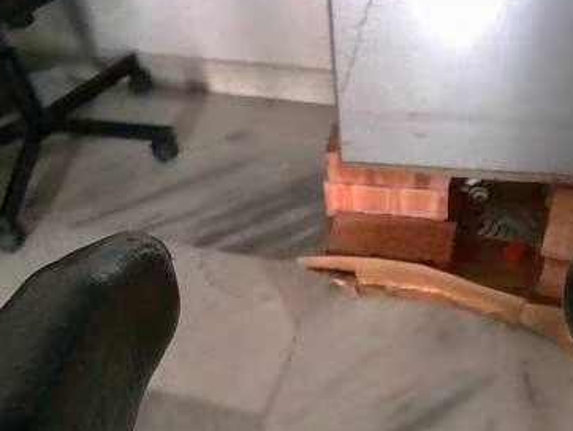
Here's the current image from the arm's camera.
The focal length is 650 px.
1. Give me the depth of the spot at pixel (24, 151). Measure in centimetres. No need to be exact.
126
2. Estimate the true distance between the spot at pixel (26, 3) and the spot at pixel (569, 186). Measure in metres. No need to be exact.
0.83
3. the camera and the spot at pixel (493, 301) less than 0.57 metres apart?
No.
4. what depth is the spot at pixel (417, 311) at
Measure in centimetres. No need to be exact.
100
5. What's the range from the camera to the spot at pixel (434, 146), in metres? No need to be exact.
0.93
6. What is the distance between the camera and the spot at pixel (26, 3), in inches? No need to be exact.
38
